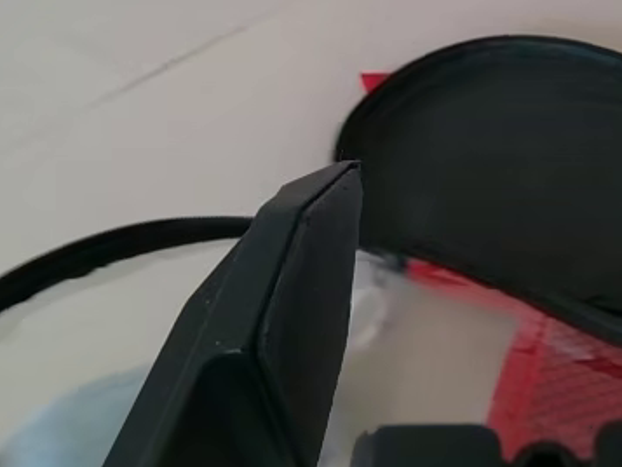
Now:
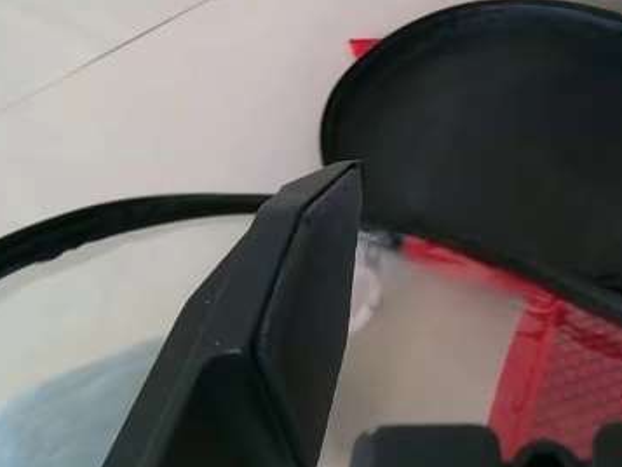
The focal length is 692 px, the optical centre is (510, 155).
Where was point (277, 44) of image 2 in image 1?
[294, 77]
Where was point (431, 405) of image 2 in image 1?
[430, 414]
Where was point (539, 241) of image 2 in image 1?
[534, 264]
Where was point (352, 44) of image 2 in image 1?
[363, 78]
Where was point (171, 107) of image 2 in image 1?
[194, 135]
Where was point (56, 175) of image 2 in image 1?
[87, 198]
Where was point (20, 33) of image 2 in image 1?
[53, 65]
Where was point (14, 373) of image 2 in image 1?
[49, 381]
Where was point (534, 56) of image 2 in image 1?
[533, 90]
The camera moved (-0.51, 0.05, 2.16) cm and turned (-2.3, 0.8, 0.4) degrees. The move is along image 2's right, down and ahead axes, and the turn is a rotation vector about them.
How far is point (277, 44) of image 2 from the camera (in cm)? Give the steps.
Match in image 1: (294, 77)
Lens distortion: small
With the camera's turn undone = (294, 77) rotated by (2.3, -0.8, -0.4) degrees = (282, 50)
Disparity in y = 50 - 44 = 6 px, too small to triangulate
Depth: about 39.1 cm
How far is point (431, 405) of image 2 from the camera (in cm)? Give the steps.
Match in image 1: (430, 414)
Lens distortion: small
With the camera's turn undone = (430, 414) rotated by (2.3, -0.8, -0.4) degrees = (423, 384)
Disparity in y = 384 - 405 = -21 px
Pixels from centre = 384 - 155 = 229 px
Depth = (focal length * move down - pixels from centre * move ahead) / disparity = (692 * 0.05 - 229 * 2.16) / (-21) = (34.6 - 494.64) / (-21) = -460.04 / (-21) = 21.9 cm
